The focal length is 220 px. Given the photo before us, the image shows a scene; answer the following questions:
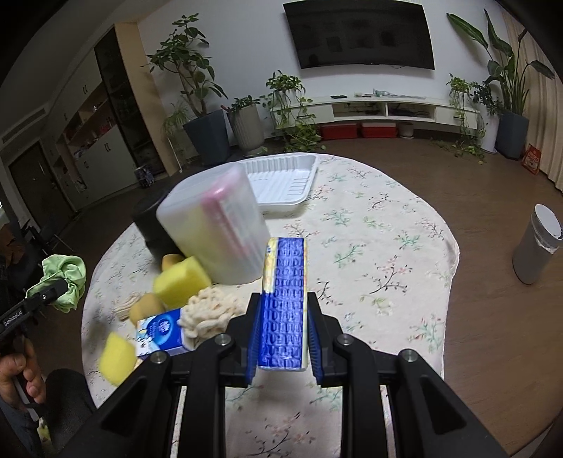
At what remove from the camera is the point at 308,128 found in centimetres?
161.5

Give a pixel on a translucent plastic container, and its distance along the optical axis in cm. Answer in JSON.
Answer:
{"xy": [215, 226], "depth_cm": 21.3}

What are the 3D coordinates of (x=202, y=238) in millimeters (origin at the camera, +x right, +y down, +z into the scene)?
(-86, -7, 225)

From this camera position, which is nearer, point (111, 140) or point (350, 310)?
point (350, 310)

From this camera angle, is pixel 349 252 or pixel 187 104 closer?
pixel 349 252

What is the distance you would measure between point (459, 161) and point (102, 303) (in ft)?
7.081

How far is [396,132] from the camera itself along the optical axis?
5.346ft

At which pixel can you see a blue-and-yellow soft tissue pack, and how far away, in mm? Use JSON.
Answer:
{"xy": [284, 303], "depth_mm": 105}

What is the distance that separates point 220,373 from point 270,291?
0.055 meters

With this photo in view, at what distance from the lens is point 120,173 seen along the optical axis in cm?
234.3

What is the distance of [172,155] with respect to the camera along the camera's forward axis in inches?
87.36

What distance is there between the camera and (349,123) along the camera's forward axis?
1.702 metres

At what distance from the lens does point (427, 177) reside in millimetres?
1147

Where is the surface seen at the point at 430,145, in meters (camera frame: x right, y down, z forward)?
(1.357, -0.907, 1.477)

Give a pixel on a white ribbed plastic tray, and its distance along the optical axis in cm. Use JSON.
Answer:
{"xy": [282, 180], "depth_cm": 44.9}

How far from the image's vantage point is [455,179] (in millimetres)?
1068

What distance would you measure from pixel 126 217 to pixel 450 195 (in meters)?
2.752

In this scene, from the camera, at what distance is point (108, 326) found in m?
0.257

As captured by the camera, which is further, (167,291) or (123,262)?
(123,262)

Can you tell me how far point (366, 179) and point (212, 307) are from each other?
0.353 m
